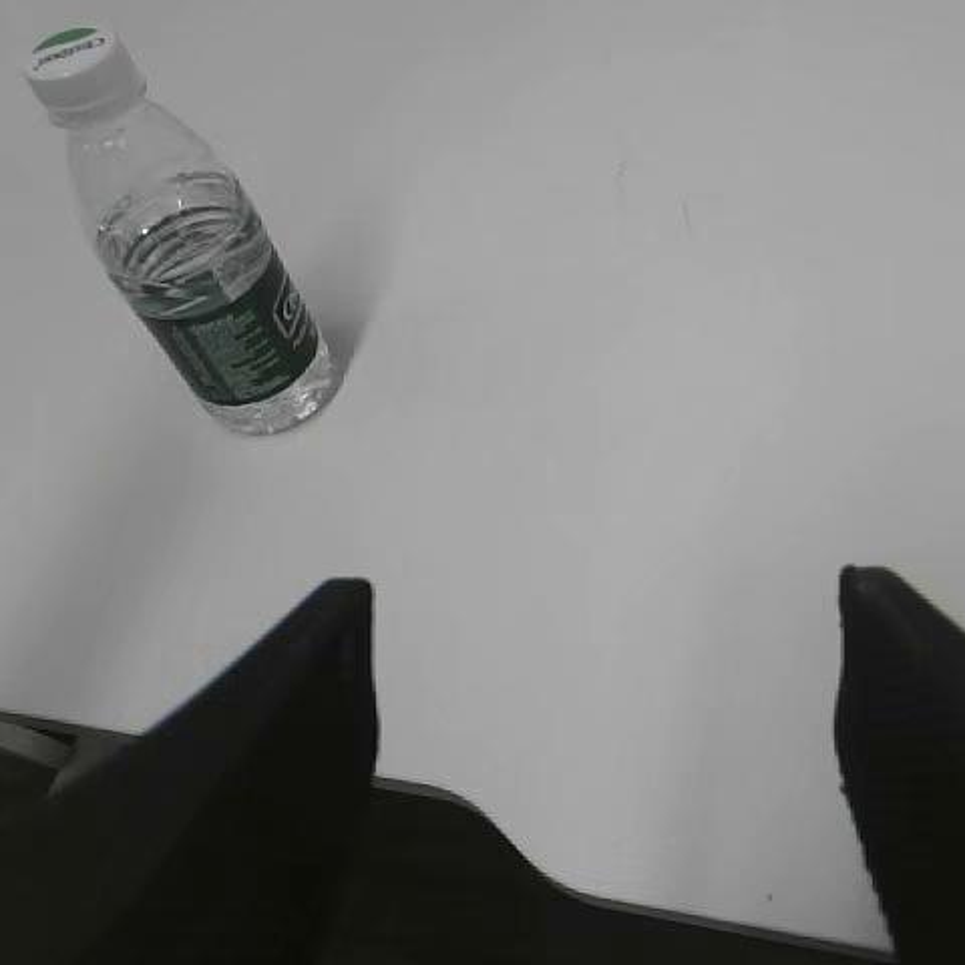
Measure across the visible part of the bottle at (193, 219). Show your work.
Real size ~ 5.4 cm
Opposite edges: (103, 271), (243, 191)
Size in the image = sqrt((243 - 103)**2 + (271 - 191)**2) = 161 px
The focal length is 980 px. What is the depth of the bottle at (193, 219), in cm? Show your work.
Distance = focal length * real size / size in the image = 980 * 5.4 / 161 = 32.9 cm
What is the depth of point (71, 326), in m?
0.484
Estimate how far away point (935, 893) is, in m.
0.090
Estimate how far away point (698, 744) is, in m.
0.333
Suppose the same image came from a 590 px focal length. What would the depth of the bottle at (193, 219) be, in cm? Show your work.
Distance = focal length * real size / size in the image = 590 * 5.4 / 161 = 19.8 cm
